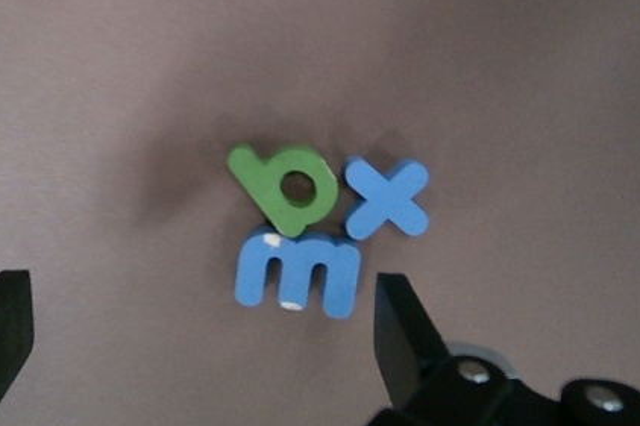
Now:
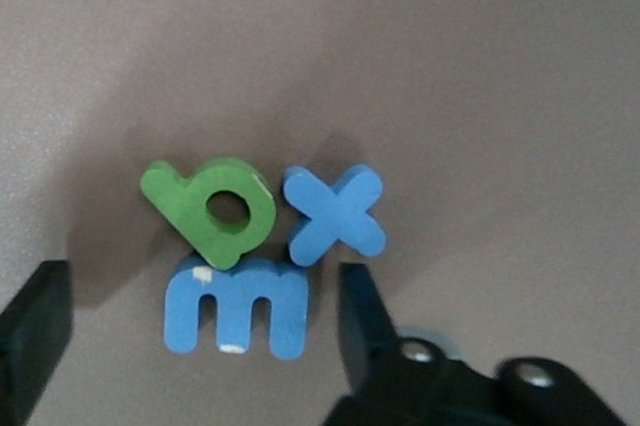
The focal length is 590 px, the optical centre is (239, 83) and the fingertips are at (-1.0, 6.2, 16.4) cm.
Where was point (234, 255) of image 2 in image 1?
[300, 225]
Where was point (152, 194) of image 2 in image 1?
[236, 169]
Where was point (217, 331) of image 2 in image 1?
[280, 289]
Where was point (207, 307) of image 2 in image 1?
[273, 269]
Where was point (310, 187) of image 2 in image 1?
[367, 174]
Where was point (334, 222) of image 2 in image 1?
[385, 205]
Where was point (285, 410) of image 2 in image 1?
[330, 364]
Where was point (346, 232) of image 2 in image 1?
[395, 214]
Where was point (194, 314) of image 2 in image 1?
[262, 273]
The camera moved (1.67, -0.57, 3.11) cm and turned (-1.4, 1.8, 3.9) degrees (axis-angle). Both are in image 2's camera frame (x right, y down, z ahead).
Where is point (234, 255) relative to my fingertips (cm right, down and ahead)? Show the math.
Same point in image 1: (300, 225)
Lens distortion: small
With the camera's turn undone = (300, 225) rotated by (1.4, -1.8, -3.9) degrees = (290, 206)
Disparity in x = 290 - 234 = 56 px
Pixels from centre = 290 - 239 = 51 px
Depth = (focal length * move right - pixels from centre * move ahead) / disparity = (590 * 1.67 - 51 * 3.11) / 56 = (985.3 - 158.61) / 56 = 826.69 / 56 = 14.8 cm
Right of the camera = (x - centre x) * depth / focal length = (234 - 239) * 14.8 / 590 = -0.1 cm
Down from the camera = (y - centre y) * depth / focal length = (255 - 83) * 14.8 / 590 = 4.3 cm
Offset = (right, down, depth) - fingertips = (-0.1, 4.3, 14.8) - (-1.0, 6.2, 16.4) = (0.9, -1.9, -1.6) cm
Between the fingers? no
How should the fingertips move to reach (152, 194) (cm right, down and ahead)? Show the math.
Same point in image 1: (236, 169)
Lens distortion: small
With the camera's turn undone = (236, 169) rotated by (1.4, -1.8, -3.9) degrees = (223, 155)
Disparity in x = 223 - 152 = 71 px
Pixels from centre = 223 - 239 = -16 px
Depth = (focal length * move right - pixels from centre * move ahead) / disparity = (590 * 1.67 - (-16) * 3.11) / 71 = (985.3 - (-49.76)) / 71 = 1035.06 / 71 = 14.6 cm
Right of the camera = (x - centre x) * depth / focal length = (152 - 239) * 14.6 / 590 = -2.2 cm
Down from the camera = (y - centre y) * depth / focal length = (194 - 83) * 14.6 / 590 = 2.7 cm
Offset = (right, down, depth) - fingertips = (-2.2, 2.7, 14.6) - (-1.0, 6.2, 16.4) = (-1.2, -3.5, -1.8) cm
Between the fingers? no
